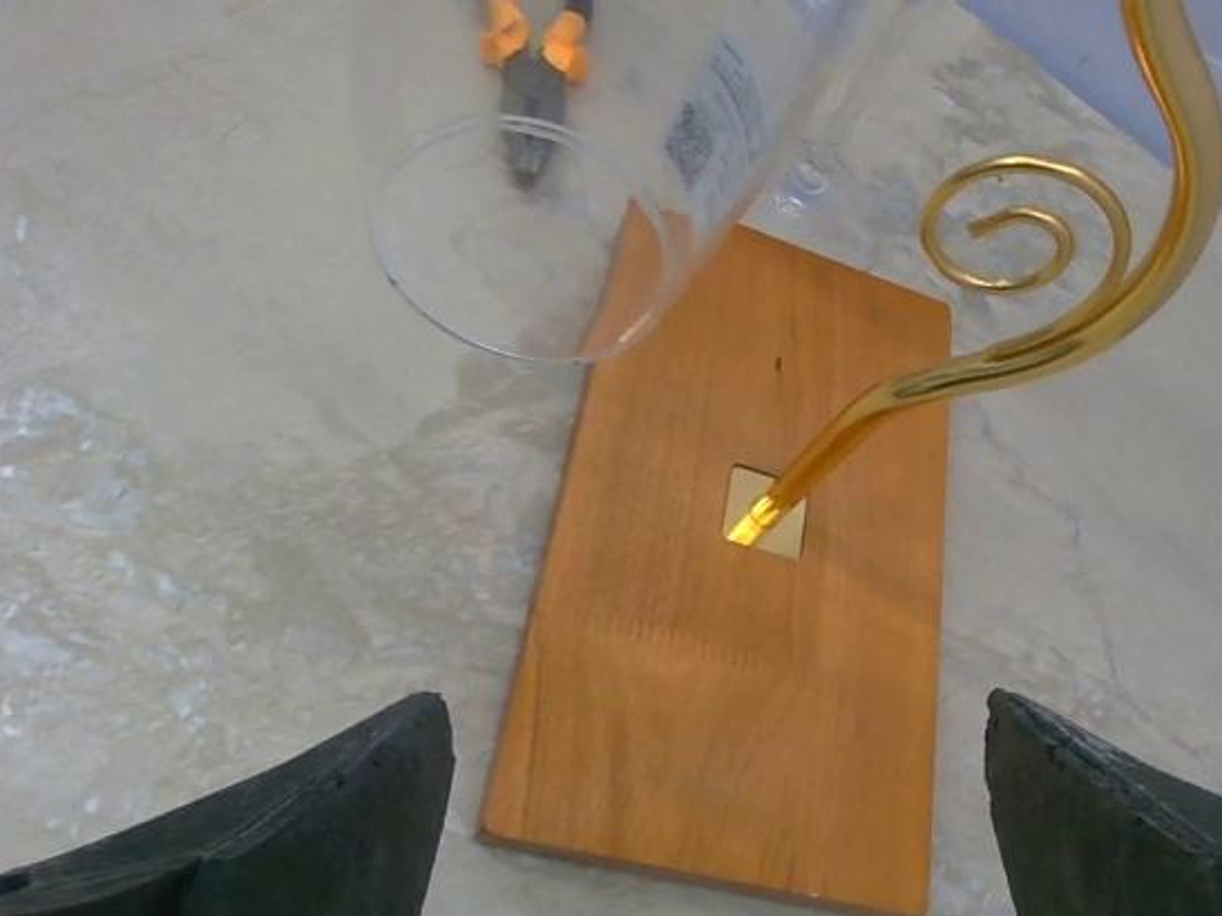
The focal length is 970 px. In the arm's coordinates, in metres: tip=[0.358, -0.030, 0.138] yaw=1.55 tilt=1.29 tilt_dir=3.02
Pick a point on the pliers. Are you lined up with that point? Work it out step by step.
Pliers: at (537, 68)
Going straight down, the gripper lands at: (583, 833)
Error right in the picture ≈ -0.034 m
Error up in the picture ≈ 0.259 m
Picture right, in the arm's axes = (cos(yaw), sin(yaw)) = (cos(1.55), sin(1.55)) = (0.021, 1.000)
Picture up, in the arm's axes = (-sin(yaw), cos(yaw)) = (-1.000, 0.021)
Move = error right · picture right + error up · picture up = -0.034 · (0.021, 1.000) + 0.259 · (-1.000, 0.021) = (-0.260, -0.029) m
Target = tip + move = (0.358, -0.030) + (-0.260, -0.029) = (0.098, -0.059) m
Length of the move = √((-0.260)² + (-0.029)²) = 0.262 m
Lined up (within 0.02 m)? 0.262 ≥ 0.02, so no
